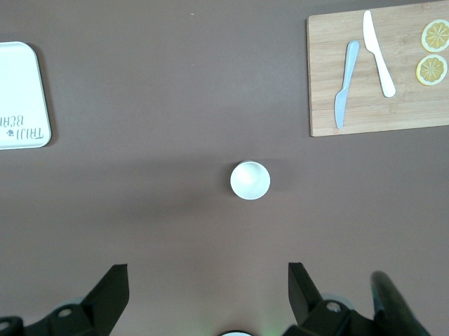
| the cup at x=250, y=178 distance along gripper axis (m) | 0.433 |
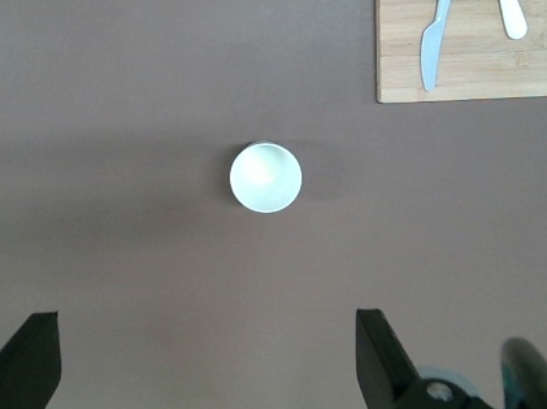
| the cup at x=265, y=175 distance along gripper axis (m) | 0.442 |
